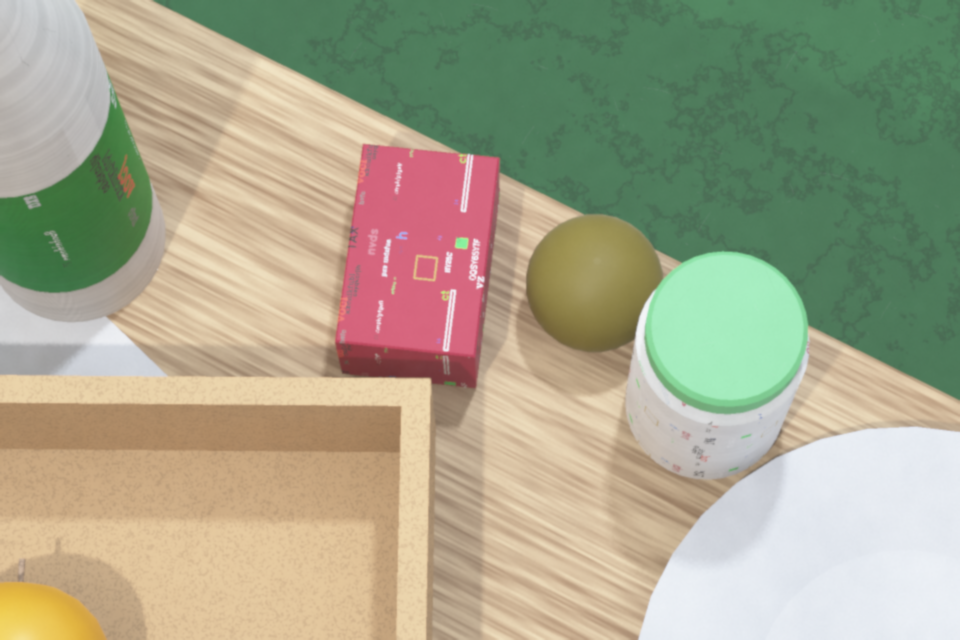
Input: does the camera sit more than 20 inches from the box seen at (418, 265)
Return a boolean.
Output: true
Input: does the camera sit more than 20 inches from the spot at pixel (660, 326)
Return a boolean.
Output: true
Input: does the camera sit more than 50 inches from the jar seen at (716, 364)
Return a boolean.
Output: false
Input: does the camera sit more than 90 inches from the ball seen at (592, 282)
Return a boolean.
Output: false
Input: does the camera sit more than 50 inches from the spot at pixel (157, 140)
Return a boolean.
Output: false
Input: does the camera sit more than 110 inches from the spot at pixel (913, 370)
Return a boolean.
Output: false
